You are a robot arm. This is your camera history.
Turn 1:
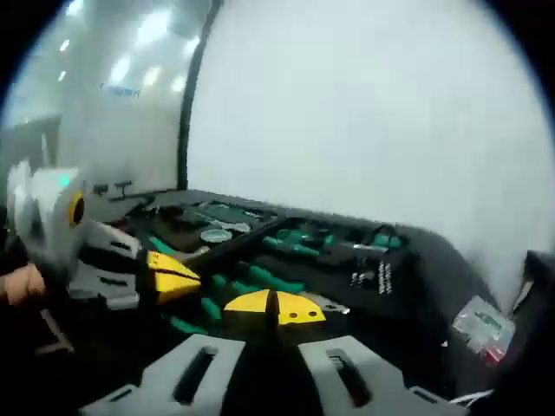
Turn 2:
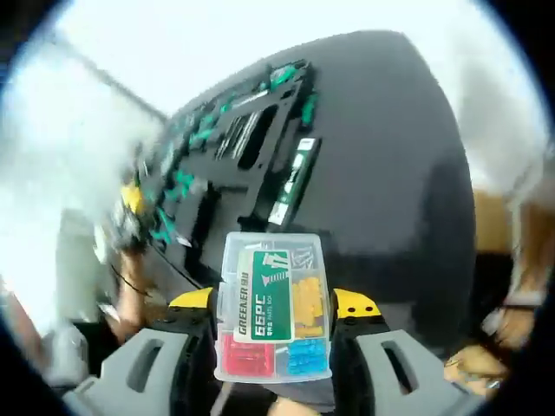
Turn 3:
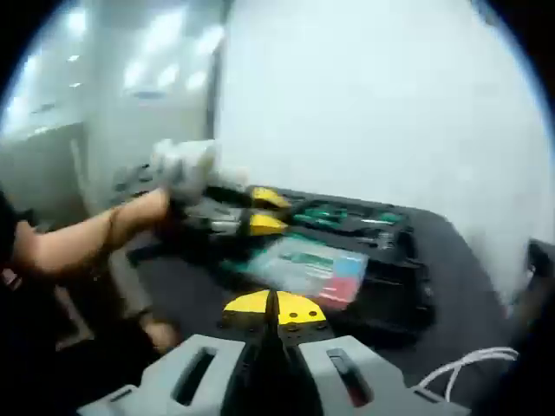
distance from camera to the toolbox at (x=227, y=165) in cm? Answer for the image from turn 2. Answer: 22.4 centimeters
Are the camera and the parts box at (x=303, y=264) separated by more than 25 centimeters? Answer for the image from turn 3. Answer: no
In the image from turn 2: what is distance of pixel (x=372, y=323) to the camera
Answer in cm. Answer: 6.6 centimeters
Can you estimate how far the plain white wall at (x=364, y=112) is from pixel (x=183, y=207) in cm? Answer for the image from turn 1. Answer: 65.0 centimeters
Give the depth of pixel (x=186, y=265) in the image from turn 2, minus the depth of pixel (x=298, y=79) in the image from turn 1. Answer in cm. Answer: -35.5 centimeters
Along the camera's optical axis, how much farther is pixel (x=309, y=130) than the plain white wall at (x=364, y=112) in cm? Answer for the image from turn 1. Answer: 11.1 centimeters
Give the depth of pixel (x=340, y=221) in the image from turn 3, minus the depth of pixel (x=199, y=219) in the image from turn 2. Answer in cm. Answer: 14.0 centimeters
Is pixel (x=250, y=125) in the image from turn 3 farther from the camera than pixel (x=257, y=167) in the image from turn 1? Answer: yes
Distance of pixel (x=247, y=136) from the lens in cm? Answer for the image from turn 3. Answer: 91.2 centimeters
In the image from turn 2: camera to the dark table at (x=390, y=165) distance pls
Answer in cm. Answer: 13.5 centimeters
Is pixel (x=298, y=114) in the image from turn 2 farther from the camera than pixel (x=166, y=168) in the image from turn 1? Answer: no
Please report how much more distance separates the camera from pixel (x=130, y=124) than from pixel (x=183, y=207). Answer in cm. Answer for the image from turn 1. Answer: 14.2 centimeters
